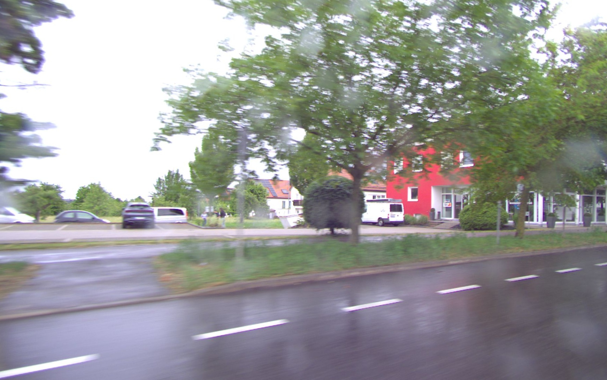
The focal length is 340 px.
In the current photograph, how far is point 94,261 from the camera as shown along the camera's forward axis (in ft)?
23.5

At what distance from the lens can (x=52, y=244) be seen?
938 centimetres

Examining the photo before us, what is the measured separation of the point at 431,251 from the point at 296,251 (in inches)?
132

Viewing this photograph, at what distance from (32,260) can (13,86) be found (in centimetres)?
375

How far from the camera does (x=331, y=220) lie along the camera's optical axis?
14002 millimetres

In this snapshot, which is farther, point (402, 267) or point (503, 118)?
point (503, 118)

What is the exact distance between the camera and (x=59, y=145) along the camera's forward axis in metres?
6.69

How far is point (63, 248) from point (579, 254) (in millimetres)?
14370

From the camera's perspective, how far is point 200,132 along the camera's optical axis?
8200 millimetres

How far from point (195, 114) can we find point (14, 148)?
10.3 feet

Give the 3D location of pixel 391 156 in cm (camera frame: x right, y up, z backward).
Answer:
(264, 97, -1043)

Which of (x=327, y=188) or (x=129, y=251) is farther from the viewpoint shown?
(x=327, y=188)

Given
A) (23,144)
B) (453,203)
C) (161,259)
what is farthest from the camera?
(453,203)

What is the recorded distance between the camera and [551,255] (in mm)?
9812

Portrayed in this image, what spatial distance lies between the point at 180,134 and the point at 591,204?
3568cm

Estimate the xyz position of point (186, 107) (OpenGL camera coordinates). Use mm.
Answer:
(-2337, 1573, -6830)

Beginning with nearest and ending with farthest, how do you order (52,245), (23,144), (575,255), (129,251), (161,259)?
(23,144), (161,259), (129,251), (52,245), (575,255)

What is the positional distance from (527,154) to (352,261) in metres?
7.59

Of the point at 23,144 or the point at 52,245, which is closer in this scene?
the point at 23,144

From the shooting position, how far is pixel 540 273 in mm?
7124

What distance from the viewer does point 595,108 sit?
31.7 feet

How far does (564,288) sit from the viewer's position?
1396cm

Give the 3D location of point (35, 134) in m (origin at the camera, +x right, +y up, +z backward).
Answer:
(-4.99, 0.99, -6.30)
